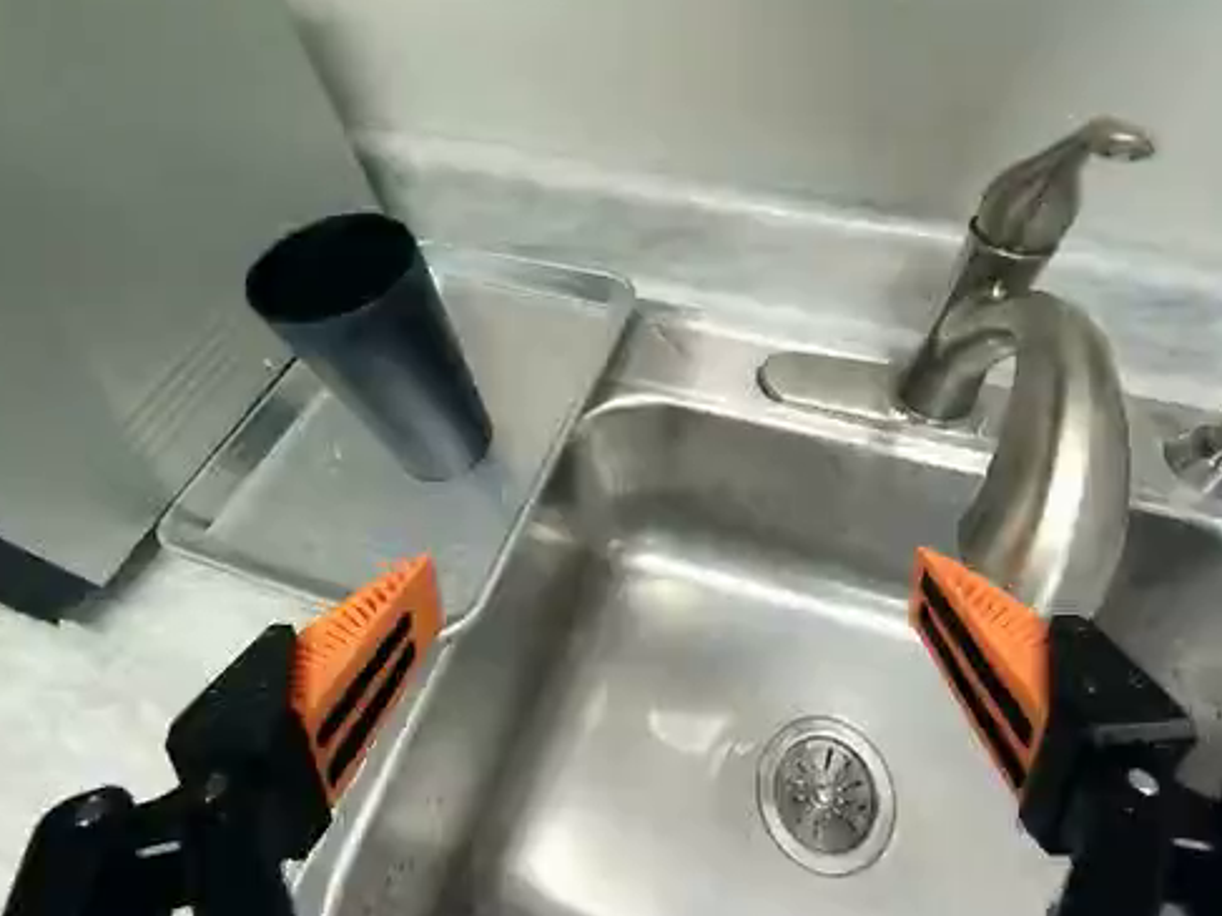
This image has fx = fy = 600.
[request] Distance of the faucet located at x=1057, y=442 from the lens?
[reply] From the lens, the faucet located at x=1057, y=442 is about 20.4 centimeters away.
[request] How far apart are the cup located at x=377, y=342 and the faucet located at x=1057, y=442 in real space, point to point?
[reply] In the real scene, the cup located at x=377, y=342 and the faucet located at x=1057, y=442 are separated by 31.0 centimeters, point to point.
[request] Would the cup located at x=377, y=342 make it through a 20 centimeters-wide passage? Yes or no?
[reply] Yes
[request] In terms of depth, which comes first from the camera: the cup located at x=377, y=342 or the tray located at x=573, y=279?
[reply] Looking at the cup located at x=377, y=342 and the tray located at x=573, y=279, what sits nearer the lens is the cup.
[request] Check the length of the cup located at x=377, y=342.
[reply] The overall length of the cup located at x=377, y=342 works out to 17.6 centimeters.
